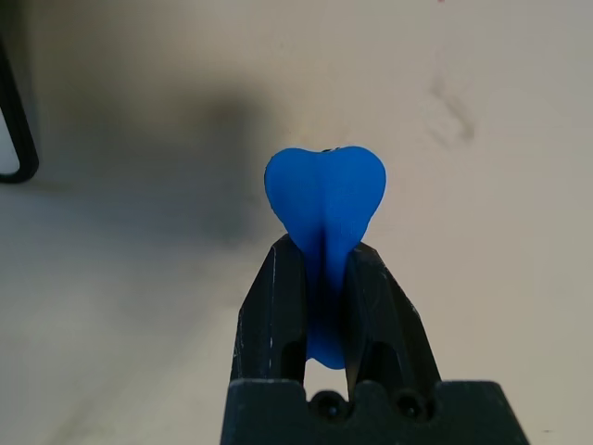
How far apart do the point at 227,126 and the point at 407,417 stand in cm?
15.2

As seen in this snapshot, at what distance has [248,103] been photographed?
7.09 inches

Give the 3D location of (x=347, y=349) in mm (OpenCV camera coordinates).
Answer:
(15, 35, 99)

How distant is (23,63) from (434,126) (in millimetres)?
200

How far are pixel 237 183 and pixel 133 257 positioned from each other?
64 millimetres

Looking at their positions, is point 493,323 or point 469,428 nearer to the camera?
point 469,428

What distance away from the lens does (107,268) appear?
18.1cm

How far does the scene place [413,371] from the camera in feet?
0.241

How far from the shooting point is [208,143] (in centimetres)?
18.0

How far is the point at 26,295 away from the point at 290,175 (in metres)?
0.158

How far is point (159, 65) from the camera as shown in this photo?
170 mm

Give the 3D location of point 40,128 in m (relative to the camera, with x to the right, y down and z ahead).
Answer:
(-0.117, -0.044, 0.168)

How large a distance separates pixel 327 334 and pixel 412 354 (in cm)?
4.0

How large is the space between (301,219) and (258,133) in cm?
9.1

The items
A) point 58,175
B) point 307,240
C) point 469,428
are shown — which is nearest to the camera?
point 469,428

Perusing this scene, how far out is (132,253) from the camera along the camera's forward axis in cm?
18.2

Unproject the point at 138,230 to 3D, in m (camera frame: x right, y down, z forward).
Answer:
(-0.076, 0.004, 0.181)

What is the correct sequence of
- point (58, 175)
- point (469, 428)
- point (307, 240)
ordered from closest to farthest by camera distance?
point (469, 428) < point (307, 240) < point (58, 175)

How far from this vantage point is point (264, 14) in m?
0.176

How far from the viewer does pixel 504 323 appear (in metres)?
0.218

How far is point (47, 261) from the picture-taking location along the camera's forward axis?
177mm

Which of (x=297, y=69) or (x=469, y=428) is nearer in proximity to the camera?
(x=469, y=428)
